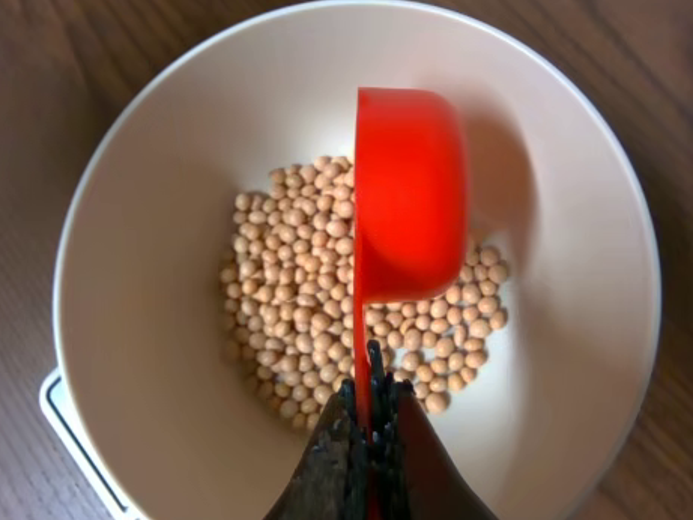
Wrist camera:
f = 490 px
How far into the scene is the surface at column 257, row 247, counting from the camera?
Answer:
0.194 meters
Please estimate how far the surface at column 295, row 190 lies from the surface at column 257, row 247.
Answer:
0.028 meters
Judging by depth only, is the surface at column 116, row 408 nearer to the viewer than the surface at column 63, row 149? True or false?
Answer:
true
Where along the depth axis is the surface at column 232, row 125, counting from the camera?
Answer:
0.177 meters
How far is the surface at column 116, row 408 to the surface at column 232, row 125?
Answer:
0.101 meters
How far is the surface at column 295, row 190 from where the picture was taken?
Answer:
0.201 meters
